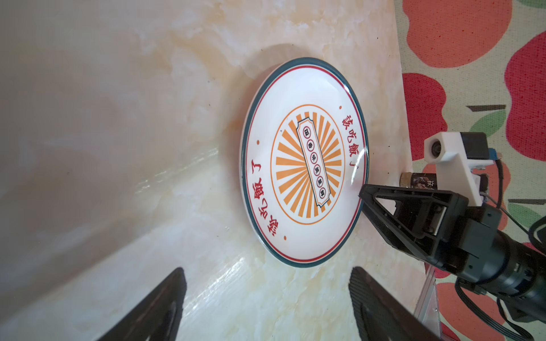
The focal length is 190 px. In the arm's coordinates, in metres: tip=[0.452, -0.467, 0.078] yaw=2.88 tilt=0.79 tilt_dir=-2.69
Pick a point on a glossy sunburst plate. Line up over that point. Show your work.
Glossy sunburst plate: at (304, 141)
Going straight down, the gripper lands at: (218, 241)
Gap right in the picture: about 0.083 m
Gap up in the picture: about 0.075 m
Picture right, in the arm's axes = (cos(yaw), sin(yaw)) = (cos(2.88), sin(2.88)) = (-0.966, 0.259)
Picture up, in the arm's axes = (-sin(yaw), cos(yaw)) = (-0.259, -0.966)
Move = gap right * picture right + gap up * picture up = 0.083 * (-0.966, 0.259) + 0.075 * (-0.259, -0.966) = (-0.100, -0.051) m
Goal = tip + move = (0.452, -0.467) + (-0.100, -0.051) = (0.352, -0.518) m
Distance to move = sqrt((-0.100)^2 + (-0.051)^2) = 0.112 m
Lined up already (within 0.02 m)? 0.112 >= 0.02, so no
